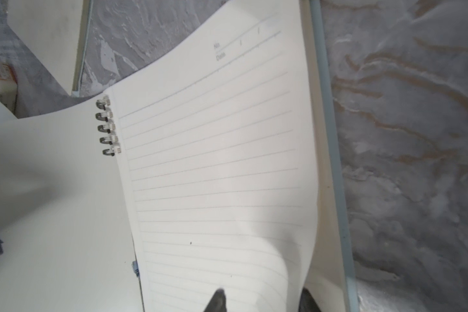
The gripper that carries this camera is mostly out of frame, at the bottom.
- How far away from the viewer does the notebook near (x=199, y=193) sit?
- 14.3 cm
- find the forward offset of the lined page near (x=217, y=161) from the fingertips along the tool axis
- 6.0 cm
- Gripper aimed at the notebook near (x=199, y=193), within 2 cm? Yes or no?
- No
